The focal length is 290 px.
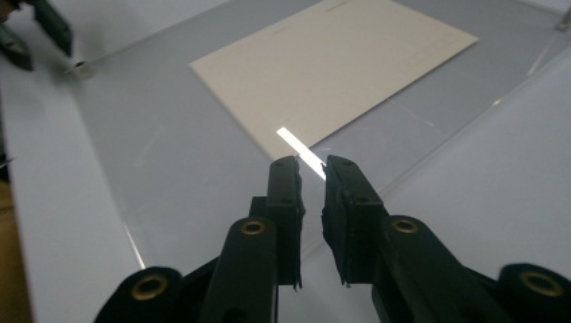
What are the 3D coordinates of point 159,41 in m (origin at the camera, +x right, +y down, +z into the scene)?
(-0.115, -0.111, 0.268)

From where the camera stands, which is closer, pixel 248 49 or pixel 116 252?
pixel 116 252

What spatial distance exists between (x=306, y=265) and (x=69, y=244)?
127 millimetres

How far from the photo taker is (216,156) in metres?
0.183

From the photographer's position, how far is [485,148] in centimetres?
16.7

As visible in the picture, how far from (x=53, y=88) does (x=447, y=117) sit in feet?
0.990

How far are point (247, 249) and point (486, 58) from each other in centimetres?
23.6

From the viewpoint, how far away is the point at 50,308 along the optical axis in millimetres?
137

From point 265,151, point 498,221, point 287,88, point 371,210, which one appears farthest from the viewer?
point 287,88

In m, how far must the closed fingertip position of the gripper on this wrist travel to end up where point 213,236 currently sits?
0.067

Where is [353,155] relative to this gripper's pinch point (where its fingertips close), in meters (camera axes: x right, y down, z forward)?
(0.032, -0.010, 0.062)

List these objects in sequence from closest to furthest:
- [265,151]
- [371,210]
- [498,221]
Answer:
[371,210], [498,221], [265,151]

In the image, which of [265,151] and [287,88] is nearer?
[265,151]

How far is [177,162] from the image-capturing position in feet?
0.602

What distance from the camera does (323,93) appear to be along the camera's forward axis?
207 millimetres

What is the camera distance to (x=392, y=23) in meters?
0.247

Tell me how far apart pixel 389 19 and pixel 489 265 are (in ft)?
0.682

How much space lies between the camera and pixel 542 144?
0.165 m

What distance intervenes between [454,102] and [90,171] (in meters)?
0.238

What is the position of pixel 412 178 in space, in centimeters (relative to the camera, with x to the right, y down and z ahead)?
(7.0, 0.9, 16.1)

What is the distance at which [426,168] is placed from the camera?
0.535 feet

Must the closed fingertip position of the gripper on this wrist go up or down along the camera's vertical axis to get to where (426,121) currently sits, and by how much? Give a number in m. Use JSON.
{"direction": "up", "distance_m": 0.031}

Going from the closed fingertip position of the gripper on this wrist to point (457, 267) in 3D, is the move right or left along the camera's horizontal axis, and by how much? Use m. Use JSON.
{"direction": "right", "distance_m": 0.024}

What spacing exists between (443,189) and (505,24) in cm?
17.4

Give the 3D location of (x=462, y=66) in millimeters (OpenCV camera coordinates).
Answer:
(128, -68, 210)

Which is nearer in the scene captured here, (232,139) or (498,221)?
(498,221)

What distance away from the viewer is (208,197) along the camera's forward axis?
166mm
